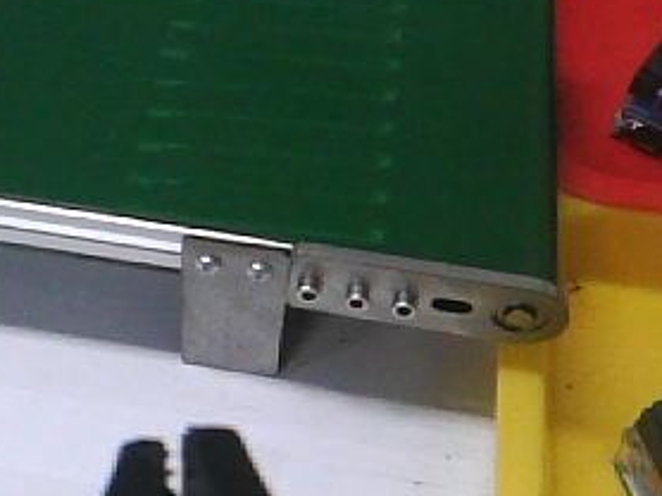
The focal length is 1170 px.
(1) Which has the larger depth value, the point at column 134, row 110 or the point at column 651, row 163?
Solution: The point at column 651, row 163 lies farther out.
(2) Distance of the point at column 348, row 213 from the lens?
Solution: Its depth is about 358mm.
(3) distance from the point at column 134, row 110 to the point at column 651, row 163?
Solution: ~209mm
(4) I'm trying to tell which is farther from the camera, the point at column 322, row 251 or the point at column 591, row 182.
Solution: The point at column 591, row 182 sits farther back.
(5) What's the range from the camera to the point at column 415, row 444?
Solution: It's about 392mm away.
(6) Report the depth value at the point at column 172, row 34.
Solution: Looks like 398mm.
